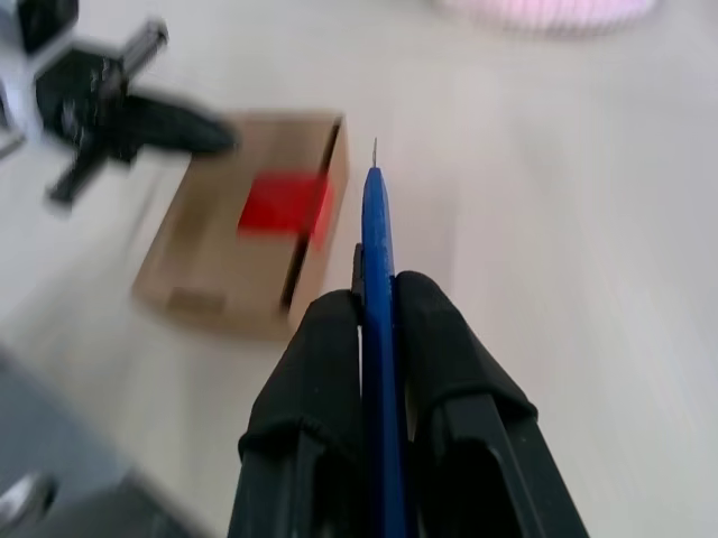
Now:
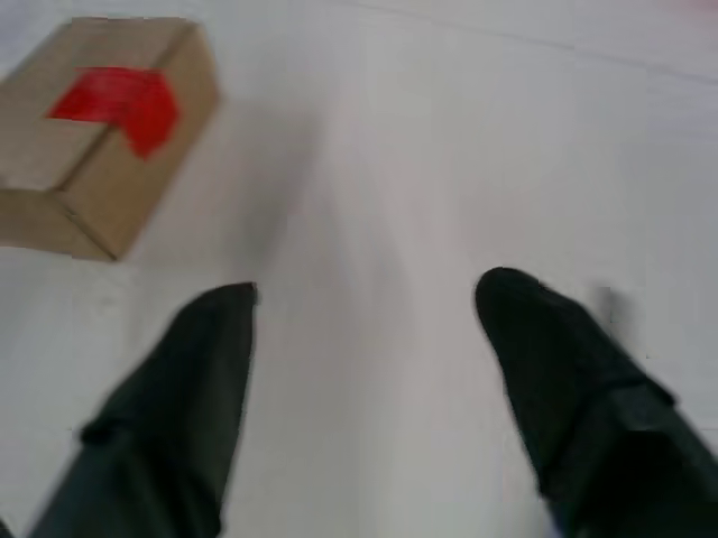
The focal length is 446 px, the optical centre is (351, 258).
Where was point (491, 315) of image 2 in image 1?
on the gripper
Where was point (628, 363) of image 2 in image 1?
on the gripper
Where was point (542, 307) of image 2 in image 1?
on the gripper
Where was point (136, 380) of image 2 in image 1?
on the gripper
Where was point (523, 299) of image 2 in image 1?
on the gripper
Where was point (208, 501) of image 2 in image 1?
on the gripper
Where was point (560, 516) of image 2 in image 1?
on the gripper
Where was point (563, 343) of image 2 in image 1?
on the gripper
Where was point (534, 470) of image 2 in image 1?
on the gripper
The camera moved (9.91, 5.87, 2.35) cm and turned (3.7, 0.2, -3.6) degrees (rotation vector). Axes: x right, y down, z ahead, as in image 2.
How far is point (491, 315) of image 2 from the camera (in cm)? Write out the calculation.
In image 1: it moves with the camera, so can't triangulate
Depth by eye ≈ 9.4 cm
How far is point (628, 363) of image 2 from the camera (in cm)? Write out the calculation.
In image 1: it moves with the camera, so can't triangulate
Depth by eye ≈ 6.5 cm
